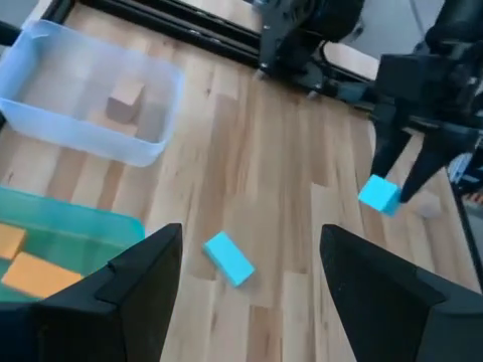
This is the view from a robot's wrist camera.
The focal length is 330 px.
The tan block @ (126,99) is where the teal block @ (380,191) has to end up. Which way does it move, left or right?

left

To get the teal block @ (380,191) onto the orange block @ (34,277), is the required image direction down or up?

down

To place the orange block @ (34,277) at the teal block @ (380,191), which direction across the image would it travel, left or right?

right

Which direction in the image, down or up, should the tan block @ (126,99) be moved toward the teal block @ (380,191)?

down

